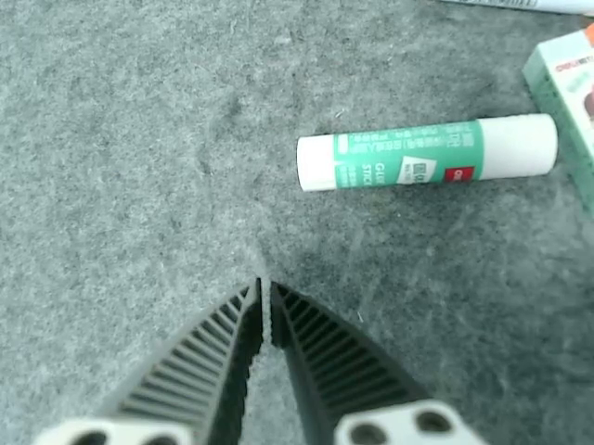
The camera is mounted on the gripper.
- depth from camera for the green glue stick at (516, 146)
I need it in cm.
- I'd say 12.9 cm.
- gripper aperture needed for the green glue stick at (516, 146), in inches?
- Close to 0.7 in.
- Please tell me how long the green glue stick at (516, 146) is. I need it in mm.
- I'd put the green glue stick at (516, 146) at 80 mm.
